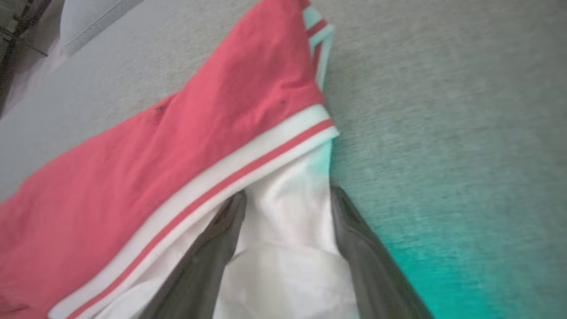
**Question:** closer to camera: the surface at x=485, y=234 or the surface at x=87, y=95?
**Answer:** the surface at x=485, y=234

**Question:** The surface at x=342, y=78 or the surface at x=487, y=152, which one's closer?
**Answer:** the surface at x=487, y=152

**Question:** Measure how far the surface at x=87, y=95 and the surface at x=505, y=95 are from each other.
**Answer:** approximately 29.7 cm

**Question:** How far from the surface at x=503, y=280 is the surface at x=485, y=234?
**Answer:** approximately 1.5 cm

**Question:** please estimate depth for the surface at x=504, y=176
**Answer:** approximately 7.4 cm

